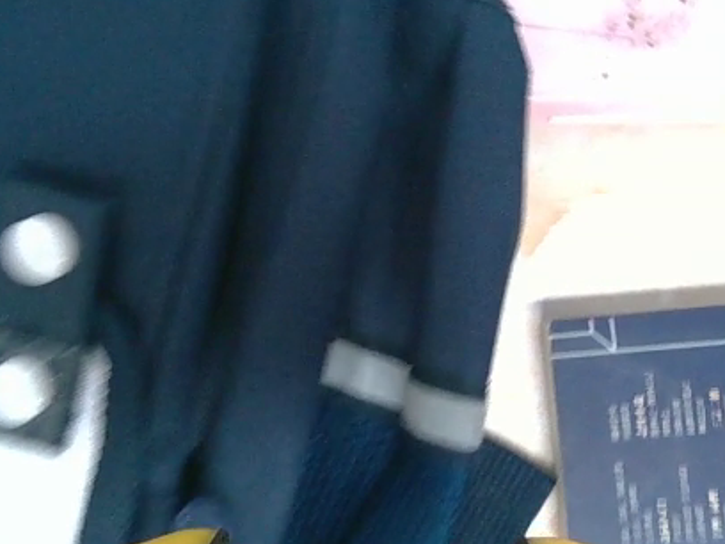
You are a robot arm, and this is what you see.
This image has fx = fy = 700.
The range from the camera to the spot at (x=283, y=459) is 162 millimetres.
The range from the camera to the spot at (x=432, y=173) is 159 millimetres.
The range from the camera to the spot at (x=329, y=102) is 153 millimetres.
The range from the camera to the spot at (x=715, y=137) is 202 millimetres.
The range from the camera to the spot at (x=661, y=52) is 185 millimetres.
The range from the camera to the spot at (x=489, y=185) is 157 millimetres.
